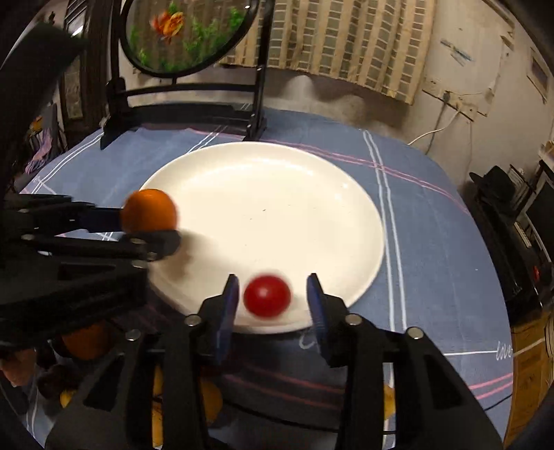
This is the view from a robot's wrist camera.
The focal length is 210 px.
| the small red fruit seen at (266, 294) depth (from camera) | 5 inches |
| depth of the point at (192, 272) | 7 inches |
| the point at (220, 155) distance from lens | 11 inches |
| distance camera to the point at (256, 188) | 10 inches |
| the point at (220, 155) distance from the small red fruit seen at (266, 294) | 8 inches |
